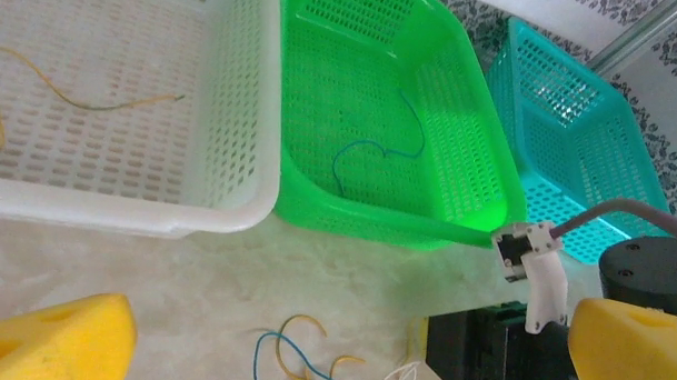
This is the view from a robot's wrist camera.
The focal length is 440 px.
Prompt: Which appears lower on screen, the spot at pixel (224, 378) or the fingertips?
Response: The spot at pixel (224, 378).

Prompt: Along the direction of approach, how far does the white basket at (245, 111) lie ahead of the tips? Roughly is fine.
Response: Roughly 0.25 m.

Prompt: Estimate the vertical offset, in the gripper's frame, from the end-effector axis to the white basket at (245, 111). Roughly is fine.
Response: 0.04 m down.

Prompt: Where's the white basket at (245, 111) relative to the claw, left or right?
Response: Left.

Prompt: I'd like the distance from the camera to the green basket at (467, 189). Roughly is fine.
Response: Roughly 0.47 m.

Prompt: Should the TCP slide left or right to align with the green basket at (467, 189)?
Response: Right.

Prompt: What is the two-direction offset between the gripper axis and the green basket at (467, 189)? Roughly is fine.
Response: 0.12 m right, 0.16 m down.

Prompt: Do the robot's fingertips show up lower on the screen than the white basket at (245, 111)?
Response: Yes.

